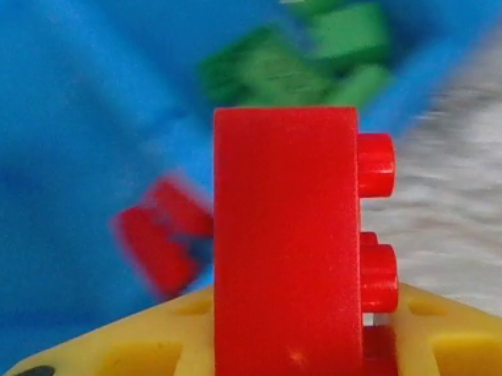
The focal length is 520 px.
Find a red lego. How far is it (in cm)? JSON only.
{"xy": [294, 169], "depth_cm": 7.0}
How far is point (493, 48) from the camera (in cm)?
33.4
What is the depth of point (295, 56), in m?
0.336
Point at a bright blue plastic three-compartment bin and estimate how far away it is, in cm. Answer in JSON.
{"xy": [33, 127], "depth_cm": 40.5}
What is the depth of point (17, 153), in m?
0.409
